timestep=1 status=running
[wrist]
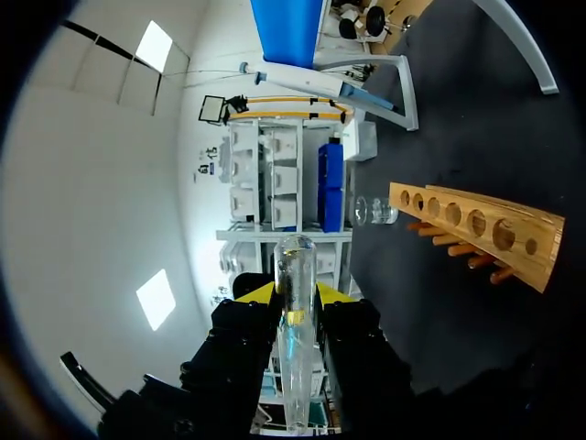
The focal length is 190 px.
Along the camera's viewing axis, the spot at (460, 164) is 0.19 metres out.
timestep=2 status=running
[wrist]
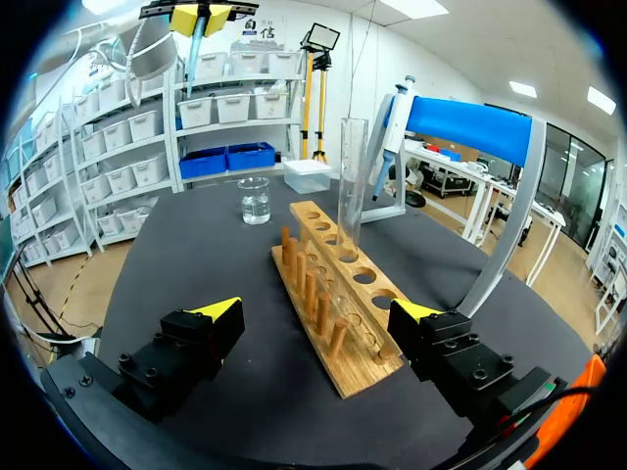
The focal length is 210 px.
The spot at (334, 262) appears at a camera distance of 0.19 metres.
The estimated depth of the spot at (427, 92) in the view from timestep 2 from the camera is 2.65 metres.
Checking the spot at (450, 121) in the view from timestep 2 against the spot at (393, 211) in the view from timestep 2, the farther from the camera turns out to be the spot at (393, 211) in the view from timestep 2.
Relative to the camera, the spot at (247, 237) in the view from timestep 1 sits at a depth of 1.90 metres.
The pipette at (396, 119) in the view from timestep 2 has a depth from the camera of 0.28 metres.
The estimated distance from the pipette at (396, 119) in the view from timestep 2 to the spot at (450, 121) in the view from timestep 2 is 0.09 metres.
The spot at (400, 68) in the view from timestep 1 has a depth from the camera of 0.26 metres.
